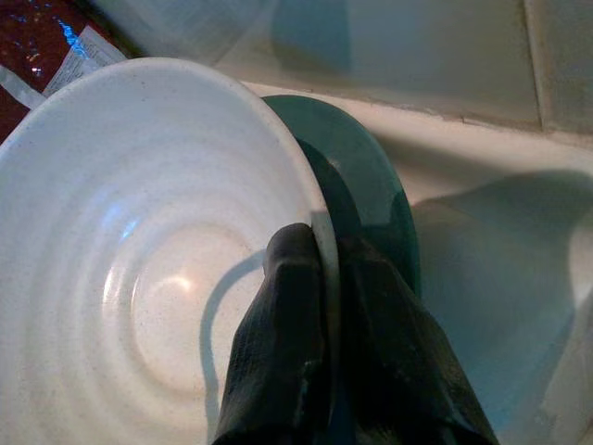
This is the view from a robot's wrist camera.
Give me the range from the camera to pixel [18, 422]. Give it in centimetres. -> 13.8cm
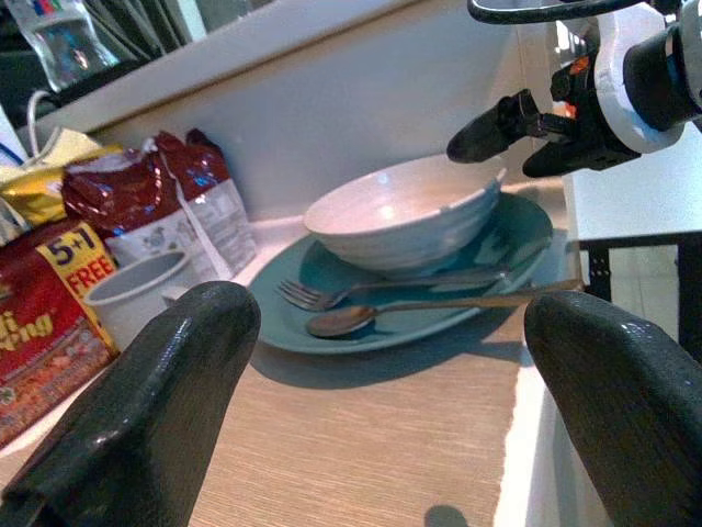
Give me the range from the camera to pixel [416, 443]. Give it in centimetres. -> 21.5cm
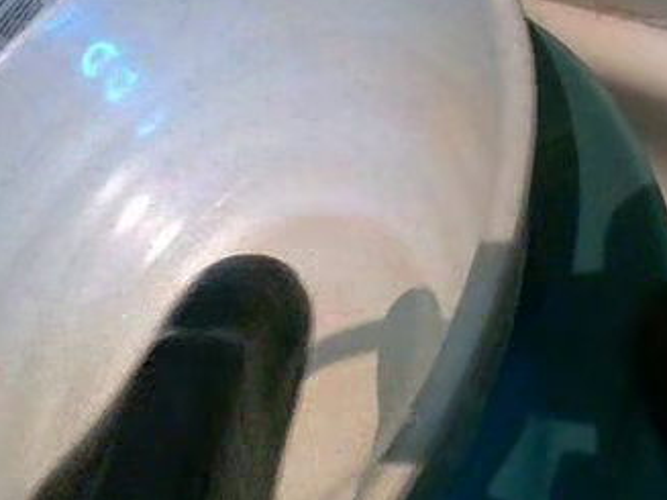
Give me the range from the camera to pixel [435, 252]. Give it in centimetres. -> 14.9cm
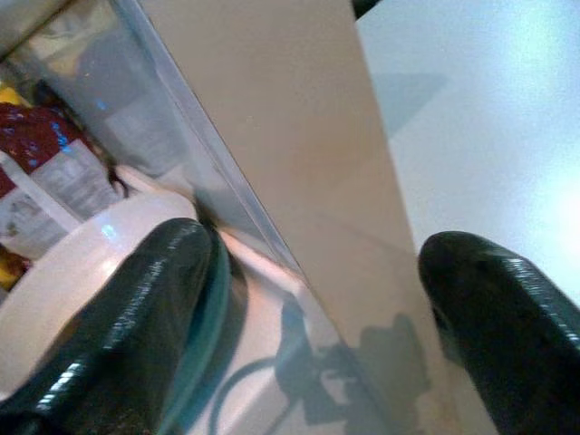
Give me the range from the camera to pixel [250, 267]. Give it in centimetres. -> 24.1cm
